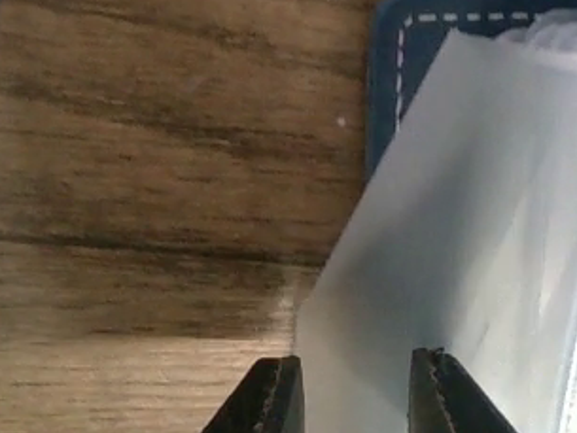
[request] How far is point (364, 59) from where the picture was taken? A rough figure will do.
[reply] 0.09 meters
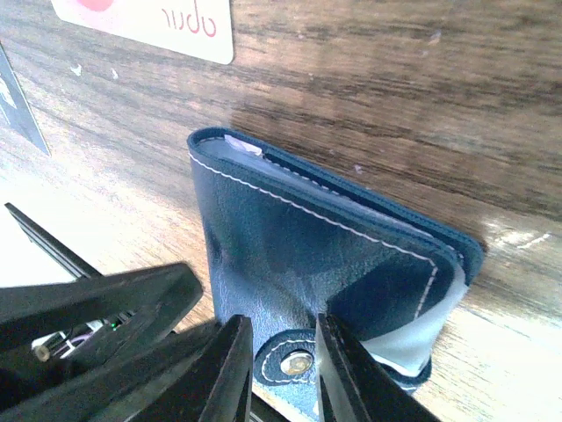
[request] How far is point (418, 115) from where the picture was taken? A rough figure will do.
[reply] 0.07 meters
